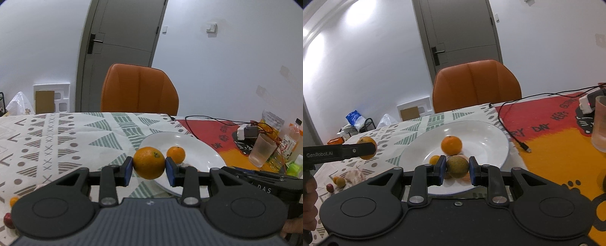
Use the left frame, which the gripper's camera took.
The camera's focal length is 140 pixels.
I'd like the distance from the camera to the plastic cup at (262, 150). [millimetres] 360 mm.
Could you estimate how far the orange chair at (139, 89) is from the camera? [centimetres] 77.8 cm.
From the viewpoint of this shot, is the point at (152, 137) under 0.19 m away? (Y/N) N.
